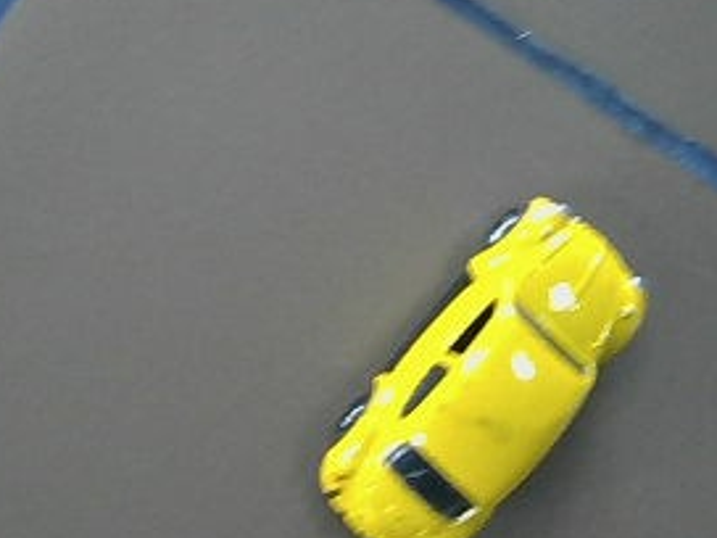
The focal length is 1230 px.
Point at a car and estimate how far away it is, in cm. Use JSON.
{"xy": [449, 431], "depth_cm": 32.3}
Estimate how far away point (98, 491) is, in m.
0.339
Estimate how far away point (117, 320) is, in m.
0.345
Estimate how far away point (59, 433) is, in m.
0.339
